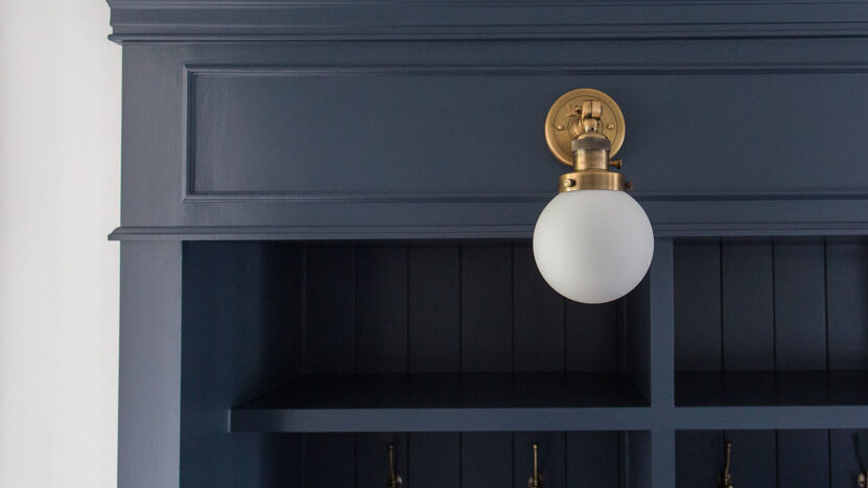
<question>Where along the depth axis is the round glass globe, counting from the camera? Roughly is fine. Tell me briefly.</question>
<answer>887 millimeters from the camera.</answer>
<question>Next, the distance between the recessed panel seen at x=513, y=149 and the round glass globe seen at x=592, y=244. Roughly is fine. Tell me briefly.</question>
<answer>About 322 millimeters apart.</answer>
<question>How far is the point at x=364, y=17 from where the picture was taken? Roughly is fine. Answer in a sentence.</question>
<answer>It's 1148 millimeters away.</answer>
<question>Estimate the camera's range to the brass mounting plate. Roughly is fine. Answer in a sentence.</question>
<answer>The camera is 1144 millimeters from the brass mounting plate.</answer>
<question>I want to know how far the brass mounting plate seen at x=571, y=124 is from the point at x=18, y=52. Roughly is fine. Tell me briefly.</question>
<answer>Straight line: 1015 millimeters.</answer>
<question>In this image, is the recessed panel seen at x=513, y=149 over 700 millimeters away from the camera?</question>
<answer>Yep</answer>
